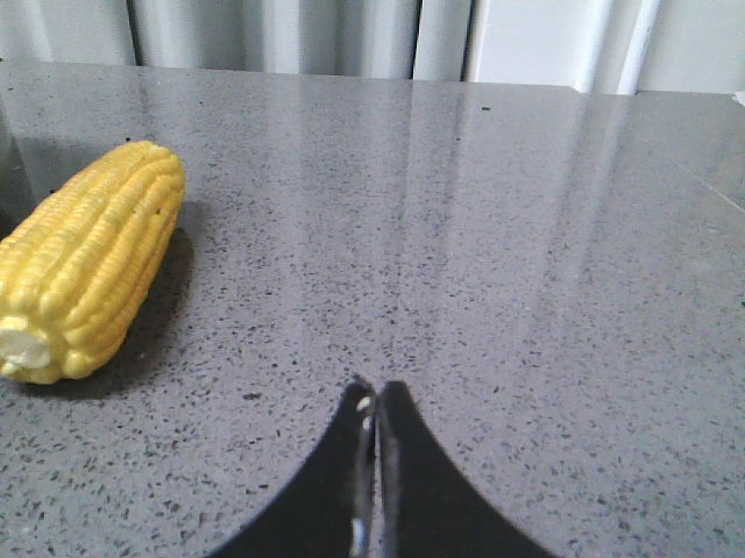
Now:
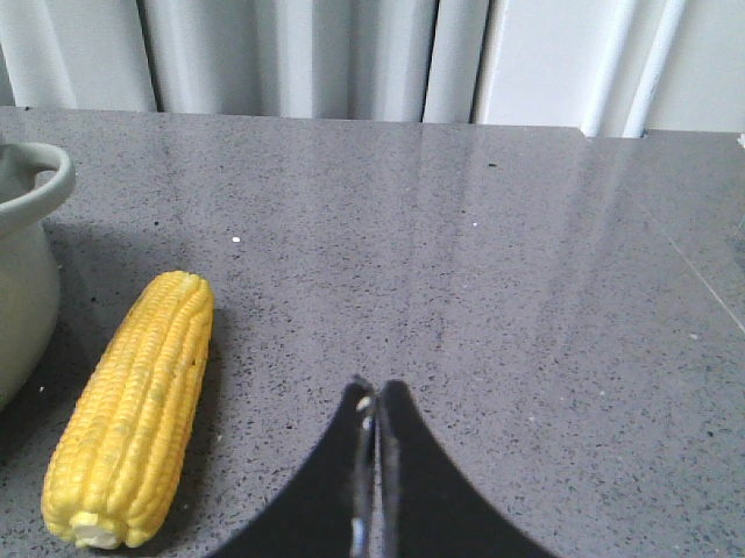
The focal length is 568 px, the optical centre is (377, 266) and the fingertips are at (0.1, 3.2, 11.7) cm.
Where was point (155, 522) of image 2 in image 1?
[101, 343]
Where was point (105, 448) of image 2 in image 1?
[42, 248]
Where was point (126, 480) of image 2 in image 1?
[65, 280]
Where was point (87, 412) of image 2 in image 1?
[25, 226]
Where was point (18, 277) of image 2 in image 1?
out of view
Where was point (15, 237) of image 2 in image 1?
out of view
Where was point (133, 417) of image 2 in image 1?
[80, 231]
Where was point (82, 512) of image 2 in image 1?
[8, 315]
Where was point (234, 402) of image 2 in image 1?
[206, 273]
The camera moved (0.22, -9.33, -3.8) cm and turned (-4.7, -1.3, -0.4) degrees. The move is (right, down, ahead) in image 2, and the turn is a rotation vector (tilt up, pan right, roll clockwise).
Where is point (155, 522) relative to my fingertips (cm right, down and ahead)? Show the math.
Match in image 1: (101, 343)
Lens distortion: small
With the camera's turn undone = (101, 343) rotated by (4.7, 1.3, 0.4) degrees = (118, 294)
Disparity in y = 294 - 522 = -228 px
Pixels from centre = 294 - 266 = 28 px
Depth = (focal length * move down - pixels from centre * move ahead) / disparity = (568 * (-9.33) - 28 * (-3.8)) / (-228) = (-5299.44 - (-106.4)) / (-228) = -5193.04 / (-228) = 22.8 cm
Right of the camera: about -8.8 cm
Down from the camera: about 10.1 cm
Offset = (right, down, depth) - fingertips = (-8.8, 10.1, 22.8) - (0.1, 3.2, 11.7) = (-8.9, 6.9, 11.1) cm
Between the fingers? no
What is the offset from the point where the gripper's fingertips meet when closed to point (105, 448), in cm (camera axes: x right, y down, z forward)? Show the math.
Match in image 1: (42, 248)
Lens distortion: small
With the camera's turn undone = (42, 248) rotated by (4.7, 1.3, 0.4) degrees = (57, 199)
Disparity in y = 199 - 448 = -249 px
Pixels from centre = 199 - 266 = -67 px
Depth = (focal length * move down - pixels from centre * move ahead) / disparity = (568 * (-9.33) - (-67) * (-3.8)) / (-249) = (-5299.44 - 254.6) / (-249) = -5554.04 / (-249) = 22.3 cm
Right of the camera: about -10.5 cm
Down from the camera: about 7.0 cm
Offset = (right, down, depth) - fingertips = (-10.5, 7.0, 22.3) - (0.1, 3.2, 11.7) = (-10.6, 3.8, 10.6) cm
Between the fingers? no
